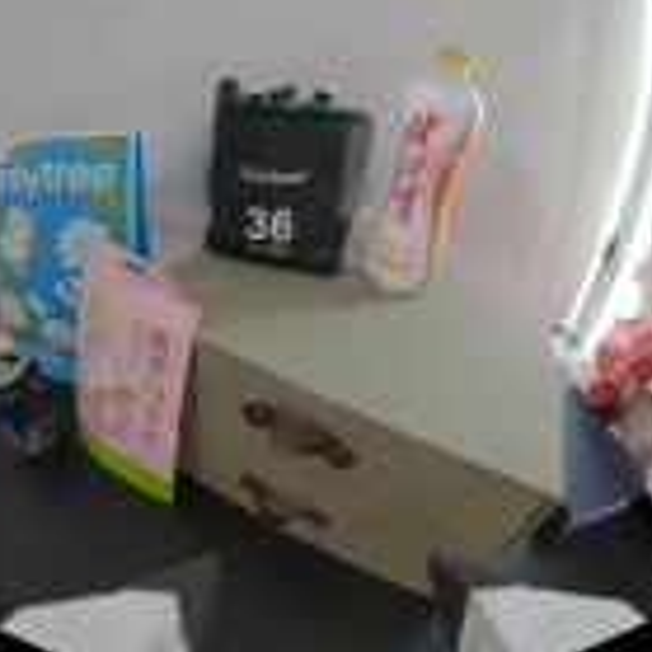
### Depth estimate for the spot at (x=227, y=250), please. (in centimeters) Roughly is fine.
The distance between the lens and the spot at (x=227, y=250) is 37cm.

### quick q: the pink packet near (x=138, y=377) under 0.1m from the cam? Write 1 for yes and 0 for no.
0

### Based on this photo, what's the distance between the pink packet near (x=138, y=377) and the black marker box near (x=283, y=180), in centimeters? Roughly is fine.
The segment joining the pink packet near (x=138, y=377) and the black marker box near (x=283, y=180) has a length of 20cm.

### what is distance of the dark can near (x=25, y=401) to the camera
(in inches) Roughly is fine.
From the lens, the dark can near (x=25, y=401) is about 11in away.

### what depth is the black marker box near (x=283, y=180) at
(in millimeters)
The black marker box near (x=283, y=180) lies at roughly 321mm from the camera.

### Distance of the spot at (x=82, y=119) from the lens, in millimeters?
From the lens, the spot at (x=82, y=119) is about 330mm away.

